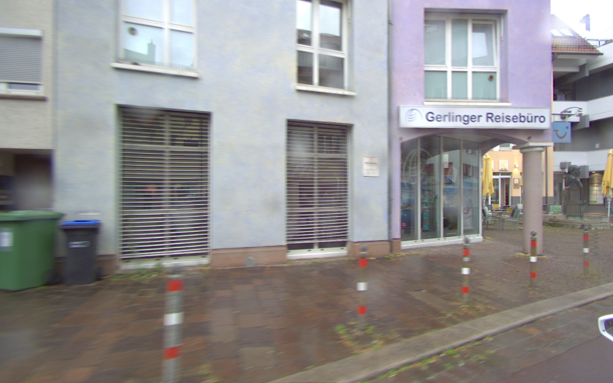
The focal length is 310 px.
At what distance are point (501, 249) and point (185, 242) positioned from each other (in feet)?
24.5

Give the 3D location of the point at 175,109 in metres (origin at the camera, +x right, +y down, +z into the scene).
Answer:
(-2.48, -1.48, 5.97)

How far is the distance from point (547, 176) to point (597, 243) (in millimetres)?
15741

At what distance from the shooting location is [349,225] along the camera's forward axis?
694 centimetres

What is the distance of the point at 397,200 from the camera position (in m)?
7.45

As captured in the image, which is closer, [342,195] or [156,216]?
[156,216]

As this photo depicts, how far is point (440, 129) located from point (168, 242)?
6423 millimetres

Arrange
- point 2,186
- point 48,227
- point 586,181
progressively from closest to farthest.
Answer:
point 48,227 < point 2,186 < point 586,181

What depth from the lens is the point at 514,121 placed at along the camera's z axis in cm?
740

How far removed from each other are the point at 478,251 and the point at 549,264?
4.63 ft

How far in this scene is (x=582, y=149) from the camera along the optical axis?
22.9 metres

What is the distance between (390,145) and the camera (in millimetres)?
7452

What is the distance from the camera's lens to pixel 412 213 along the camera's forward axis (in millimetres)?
8512

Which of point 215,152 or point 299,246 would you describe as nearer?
point 215,152

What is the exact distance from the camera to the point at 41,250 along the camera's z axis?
462cm

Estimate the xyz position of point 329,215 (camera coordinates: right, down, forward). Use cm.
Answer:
(52, 52, 702)

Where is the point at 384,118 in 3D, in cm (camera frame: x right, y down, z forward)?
(177, -160, 714)

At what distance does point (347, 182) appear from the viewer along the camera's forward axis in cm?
706

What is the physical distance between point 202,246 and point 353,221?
10.5 ft

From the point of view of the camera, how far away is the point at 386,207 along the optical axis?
7.21 meters

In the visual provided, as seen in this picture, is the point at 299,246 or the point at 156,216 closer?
the point at 156,216

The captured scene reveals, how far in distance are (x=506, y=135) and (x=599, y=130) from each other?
75.9ft

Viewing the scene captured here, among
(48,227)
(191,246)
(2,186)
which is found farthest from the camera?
(2,186)
